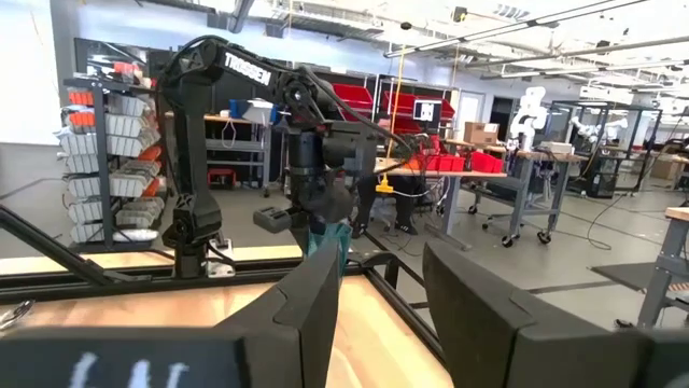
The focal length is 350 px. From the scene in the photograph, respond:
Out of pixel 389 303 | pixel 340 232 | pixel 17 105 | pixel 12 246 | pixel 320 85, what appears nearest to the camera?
pixel 320 85

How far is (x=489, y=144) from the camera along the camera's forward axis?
3496 mm

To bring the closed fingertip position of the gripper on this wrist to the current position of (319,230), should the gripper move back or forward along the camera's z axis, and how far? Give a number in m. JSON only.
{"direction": "forward", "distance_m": 0.441}

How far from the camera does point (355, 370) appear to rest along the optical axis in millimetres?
485

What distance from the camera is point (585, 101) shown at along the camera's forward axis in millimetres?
4978

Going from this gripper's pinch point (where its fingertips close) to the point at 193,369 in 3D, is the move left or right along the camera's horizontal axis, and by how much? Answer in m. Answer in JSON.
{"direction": "left", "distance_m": 0.026}

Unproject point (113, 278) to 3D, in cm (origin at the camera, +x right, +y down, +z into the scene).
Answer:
(-40.8, 14.6, 60.4)

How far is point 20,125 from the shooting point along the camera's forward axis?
419.5cm

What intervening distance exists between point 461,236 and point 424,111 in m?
1.592

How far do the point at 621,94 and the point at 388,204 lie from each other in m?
4.218

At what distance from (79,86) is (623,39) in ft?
20.661

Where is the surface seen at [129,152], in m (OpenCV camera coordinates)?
(-1.493, -0.296, 2.377)

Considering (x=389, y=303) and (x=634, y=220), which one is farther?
(x=634, y=220)

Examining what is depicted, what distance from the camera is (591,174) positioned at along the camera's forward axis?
5087 mm

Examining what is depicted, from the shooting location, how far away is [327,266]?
8.5 centimetres

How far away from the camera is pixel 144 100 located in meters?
2.512

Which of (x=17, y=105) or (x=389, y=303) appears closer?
(x=389, y=303)

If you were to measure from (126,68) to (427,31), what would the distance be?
158.84 inches

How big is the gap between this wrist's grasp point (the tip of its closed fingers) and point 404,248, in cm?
307.3

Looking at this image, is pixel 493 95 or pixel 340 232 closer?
pixel 340 232

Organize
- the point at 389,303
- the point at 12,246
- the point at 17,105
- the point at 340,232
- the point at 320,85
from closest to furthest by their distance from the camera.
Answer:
the point at 320,85 < the point at 340,232 < the point at 389,303 < the point at 12,246 < the point at 17,105

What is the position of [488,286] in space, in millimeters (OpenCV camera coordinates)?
(30, 19, 73)

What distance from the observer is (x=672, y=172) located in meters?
4.829

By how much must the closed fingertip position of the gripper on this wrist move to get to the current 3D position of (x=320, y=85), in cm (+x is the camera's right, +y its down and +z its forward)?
(-4.8, -17.6, 38.8)

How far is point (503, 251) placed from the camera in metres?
3.265

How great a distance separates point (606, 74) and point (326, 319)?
657.9 centimetres

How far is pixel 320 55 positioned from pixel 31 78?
362.5cm
